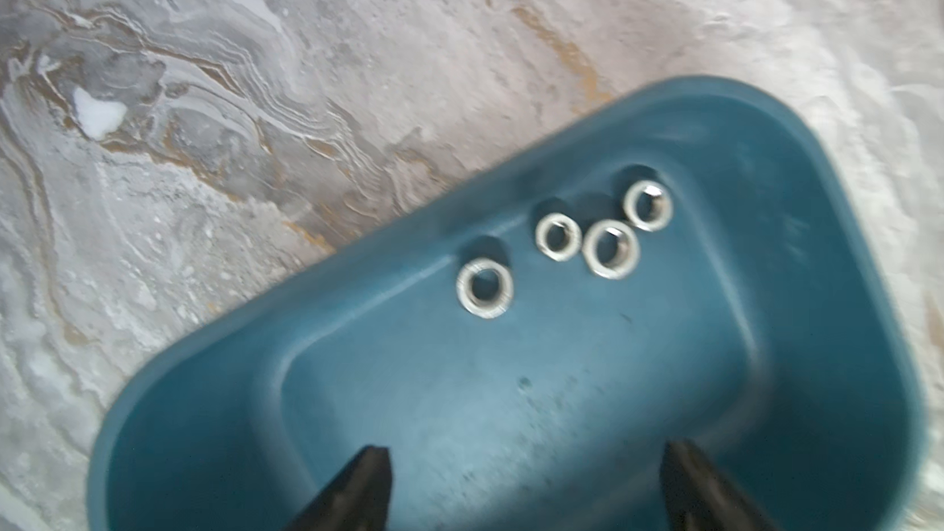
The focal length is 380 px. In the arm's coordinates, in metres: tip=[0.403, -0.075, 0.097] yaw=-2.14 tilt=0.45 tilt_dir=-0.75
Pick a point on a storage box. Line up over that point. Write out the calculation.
Storage box: pixel (818, 303)
Where the gripper would land: (511, 350)
Error right in the image ≈ 0.115 m
Error up in the image ≈ 0.026 m
Image right, in the arm's axes = (cos(yaw), sin(yaw)) = (cos(-2.14), sin(-2.14)) = (-0.539, -0.842)
Image up, in the arm's axes = (-sin(yaw), cos(yaw)) = (0.842, -0.539)
Move = error right · image right + error up · image up = 0.115 · (-0.539, -0.842) + 0.026 · (0.842, -0.539) = (-0.040, -0.111) m
Goal = tip + move = (0.403, -0.075) + (-0.040, -0.111) = (0.363, -0.186) m
Distance to move = √((-0.040)² + (-0.111)²) = 0.118 m
Lined up before the move (within 0.02 m)? 0.118 ≥ 0.02, so no
